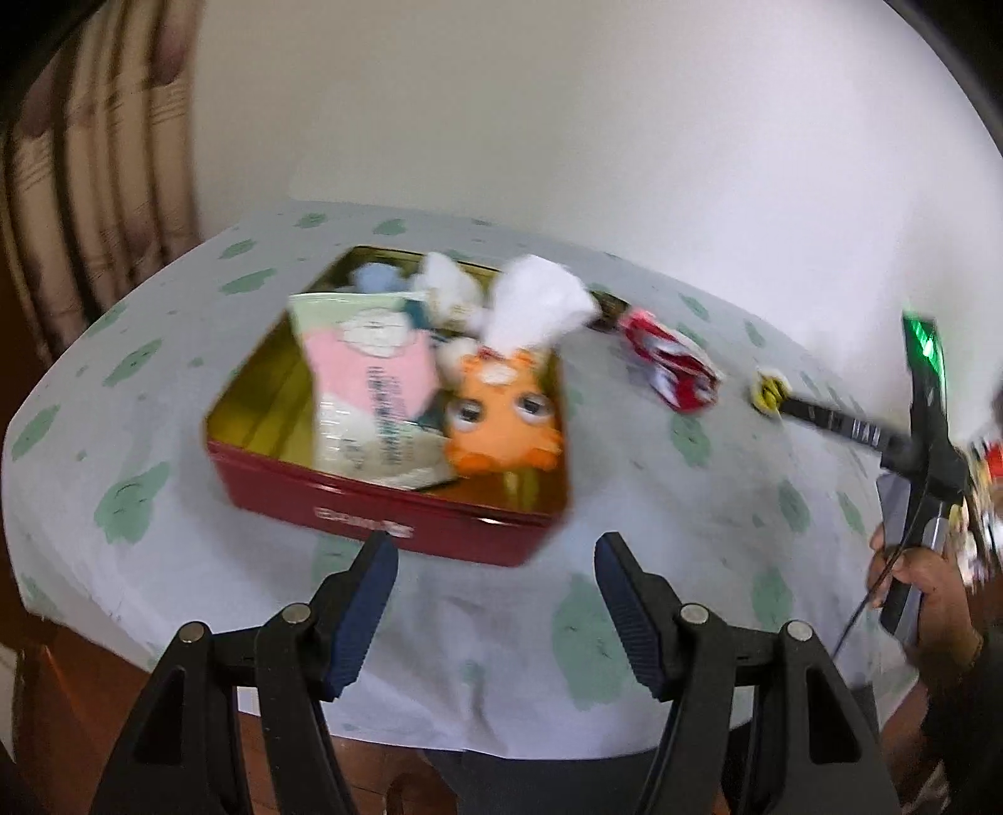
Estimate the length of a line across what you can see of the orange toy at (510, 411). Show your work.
True span ≈ 5.1 cm
Edges: (447, 417), (553, 408)
Apparent span = √((553 - 447)² + (417 - 408)²) = 106 px
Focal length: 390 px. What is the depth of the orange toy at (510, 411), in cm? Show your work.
Depth = focal length × true span / apparent span = 390 × 5.1 / 106 = 18.8 cm
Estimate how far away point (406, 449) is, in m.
0.195
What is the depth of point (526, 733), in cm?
13.1
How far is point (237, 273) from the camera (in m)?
0.330
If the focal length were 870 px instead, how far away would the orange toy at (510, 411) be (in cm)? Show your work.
Depth = focal length × true span / apparent span = 870 × 5.1 / 106 = 41.9 cm
